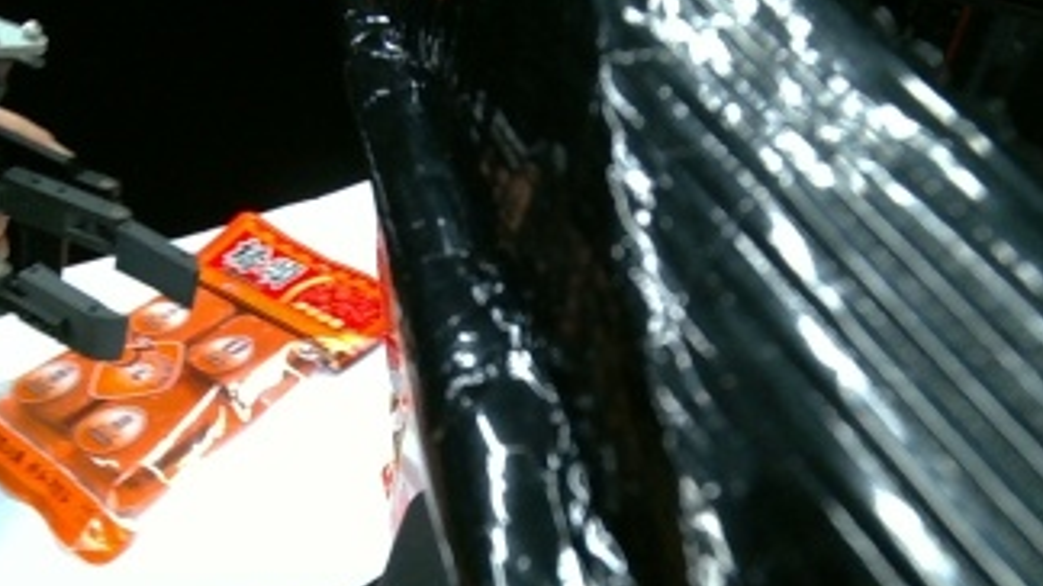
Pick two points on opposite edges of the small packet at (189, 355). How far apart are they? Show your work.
Real span: about 25.6 cm
Edges: (18, 495), (318, 252)
Span in the image = sqrt((318 - 18)^2 + (495 - 252)^2) = 386 px
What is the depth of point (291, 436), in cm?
42.7
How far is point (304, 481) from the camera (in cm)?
40.0
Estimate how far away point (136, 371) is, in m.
0.441
